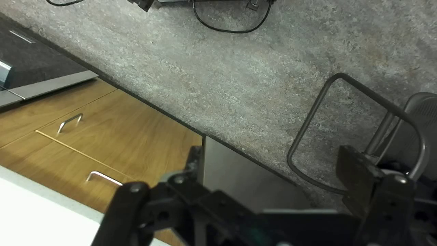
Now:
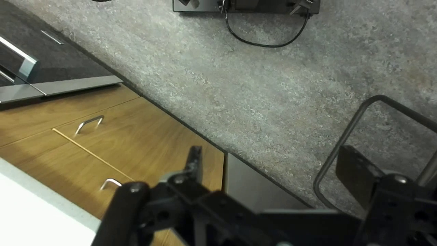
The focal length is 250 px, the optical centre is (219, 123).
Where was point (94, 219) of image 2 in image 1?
[83, 206]
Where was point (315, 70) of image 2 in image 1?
[282, 52]
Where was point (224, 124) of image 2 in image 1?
[200, 109]
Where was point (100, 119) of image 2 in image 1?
[79, 116]
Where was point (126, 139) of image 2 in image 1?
[106, 133]
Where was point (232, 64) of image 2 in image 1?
[204, 51]
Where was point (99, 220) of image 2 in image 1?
[87, 207]
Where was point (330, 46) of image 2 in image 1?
[295, 29]
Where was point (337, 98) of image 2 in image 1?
[303, 78]
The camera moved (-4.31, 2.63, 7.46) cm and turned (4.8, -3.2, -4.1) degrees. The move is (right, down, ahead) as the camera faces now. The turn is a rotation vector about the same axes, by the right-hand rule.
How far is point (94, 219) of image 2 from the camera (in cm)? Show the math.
Match in image 1: (83, 206)
Lens distortion: small
Corrected for the turn = (83, 206) rotated by (-4.8, 3.2, 4.1) degrees = (91, 218)
Disparity in x = 91 - 94 = -3 px, too small to triangulate
Estimated depth ≈ 40.4 cm
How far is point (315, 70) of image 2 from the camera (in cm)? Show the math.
Match in image 1: (282, 52)
Lens distortion: small
Corrected for the turn = (282, 52) rotated by (-4.8, 3.2, 4.1) degrees = (300, 78)
Disparity in x = 300 - 315 = -15 px
Pixels from centre = 300 - 219 = 81 px
Depth = (focal length · move right - pixels from centre · move ahead) / disparity = (250 · (-4.31) - 81 · 7.46) / (-15) = (-1077.5 - 604.26) / (-15) = -1681.76 / (-15) = 112.1 cm
